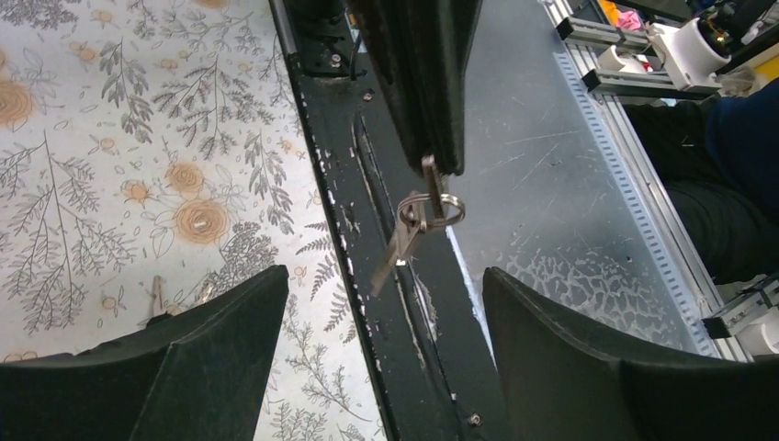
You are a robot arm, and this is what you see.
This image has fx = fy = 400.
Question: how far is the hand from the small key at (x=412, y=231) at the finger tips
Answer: About 0.04 meters

